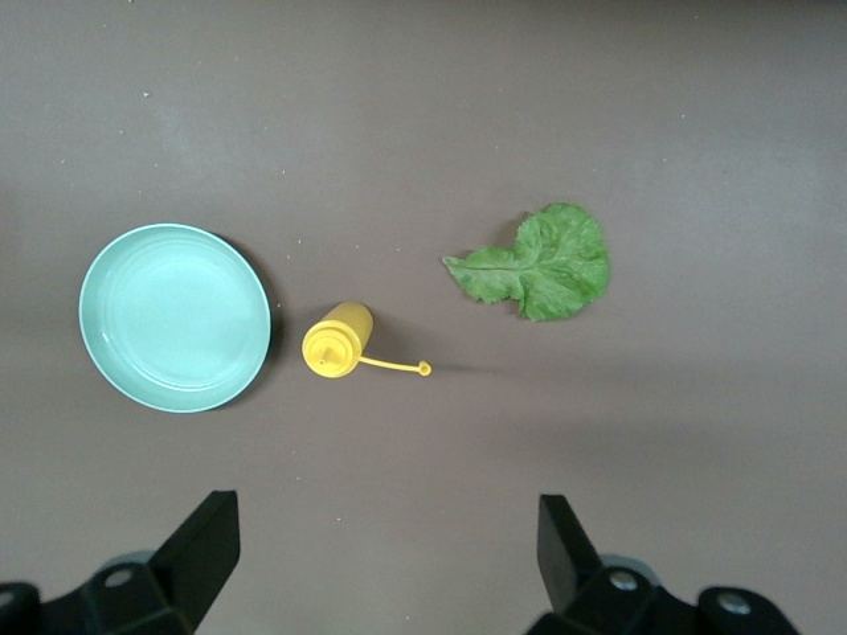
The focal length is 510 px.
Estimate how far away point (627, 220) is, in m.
0.530
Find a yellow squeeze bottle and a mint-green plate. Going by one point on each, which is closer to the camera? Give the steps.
Yellow squeeze bottle: pixel (336, 340), depth ≈ 40.2 cm
Mint-green plate: pixel (175, 311), depth ≈ 54.3 cm
Compare the depths: 40.2 < 54.3
Closer: yellow squeeze bottle
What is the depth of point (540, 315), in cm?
53.3
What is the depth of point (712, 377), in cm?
55.7
